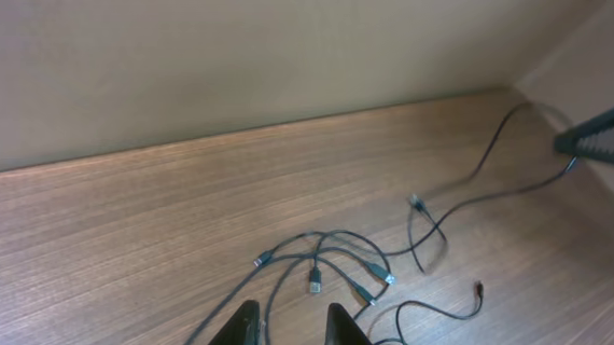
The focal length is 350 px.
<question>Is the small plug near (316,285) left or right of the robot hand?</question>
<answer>Should be right.</answer>
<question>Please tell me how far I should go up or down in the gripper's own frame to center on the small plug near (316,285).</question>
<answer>Move the gripper 237mm down.</answer>
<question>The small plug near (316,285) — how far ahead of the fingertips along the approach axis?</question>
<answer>Roughly 290mm ahead of the tips.</answer>
